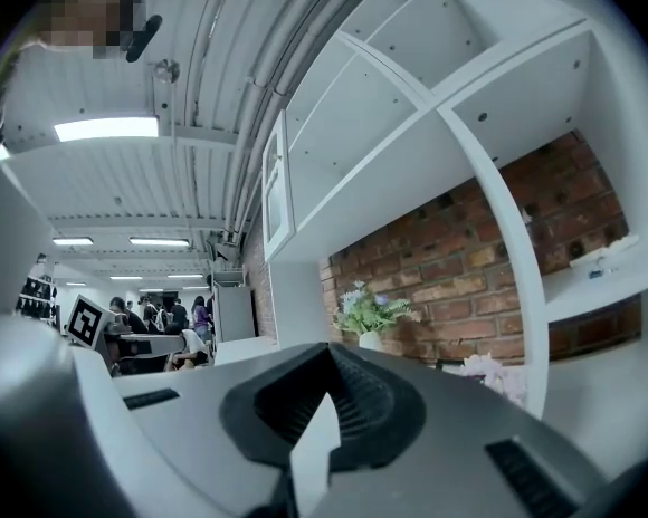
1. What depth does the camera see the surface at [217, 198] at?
About 234.2cm.
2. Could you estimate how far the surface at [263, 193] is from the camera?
About 75.0cm.
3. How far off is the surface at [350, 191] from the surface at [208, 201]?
The distance is about 293.6cm.
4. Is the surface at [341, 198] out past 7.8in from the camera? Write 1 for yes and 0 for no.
1
